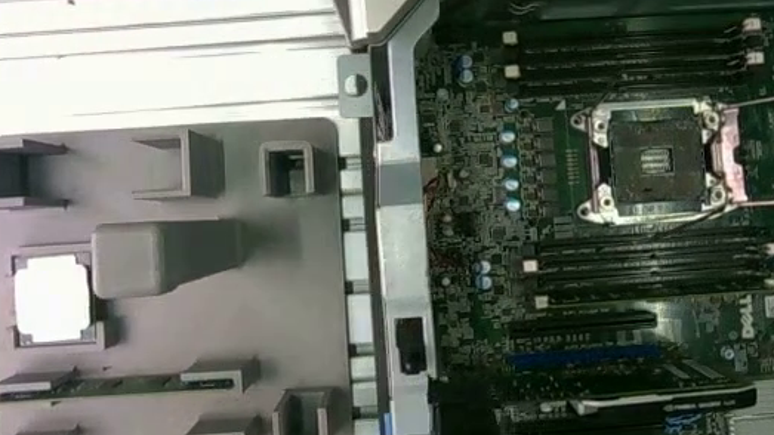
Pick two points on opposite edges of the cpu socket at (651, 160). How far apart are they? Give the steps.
Real span ≈ 7.6 cm
Edge pixels: (589, 165), (710, 157)
Span in pixels = √((710 - 589)² + (165 - 157)²) = 121 px
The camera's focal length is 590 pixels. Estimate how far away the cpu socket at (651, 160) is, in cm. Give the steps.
Distance from the camera = focal length · real span / span in pixels = 590 · 7.6 / 121 = 37.1 cm
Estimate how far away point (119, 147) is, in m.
0.365
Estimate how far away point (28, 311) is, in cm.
34.5
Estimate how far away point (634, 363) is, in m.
0.330
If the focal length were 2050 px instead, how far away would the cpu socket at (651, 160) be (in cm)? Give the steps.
Distance from the camera = focal length · real span / span in pixels = 2050 · 7.6 / 121 = 128.8 cm
